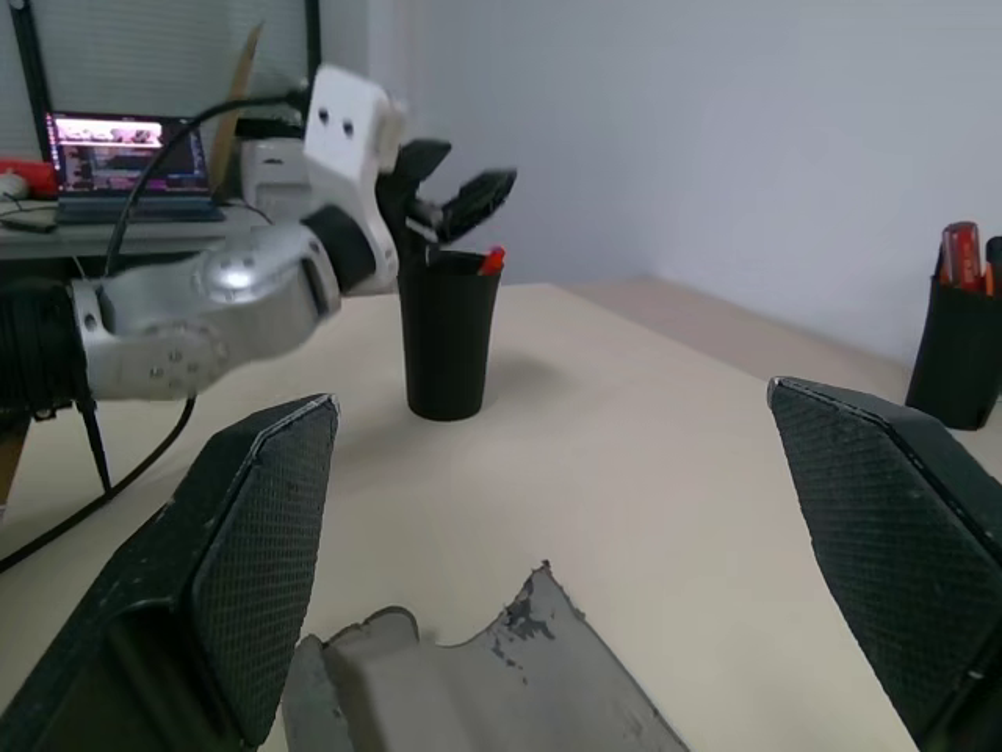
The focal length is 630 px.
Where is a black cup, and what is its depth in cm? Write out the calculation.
Position in the image: (457, 353)
Edges: (402, 329), (489, 342)
Size in the image = √((489 - 402)² + (342 - 329)²) = 88 px
Real size ≈ 6.7 cm
Depth = focal length × real size / size in the image = 630 × 6.7 / 88 = 48.0 cm
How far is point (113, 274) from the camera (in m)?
0.314
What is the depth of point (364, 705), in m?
0.238
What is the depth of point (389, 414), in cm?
48.5
